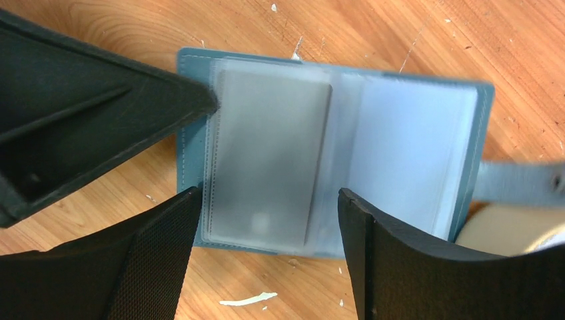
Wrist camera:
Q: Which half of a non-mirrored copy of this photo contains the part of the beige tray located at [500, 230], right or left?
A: Right.
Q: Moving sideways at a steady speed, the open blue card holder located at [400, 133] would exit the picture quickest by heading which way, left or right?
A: Right.
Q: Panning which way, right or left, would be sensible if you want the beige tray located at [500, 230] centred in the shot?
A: Right.
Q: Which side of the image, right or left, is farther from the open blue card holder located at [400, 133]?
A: Left.
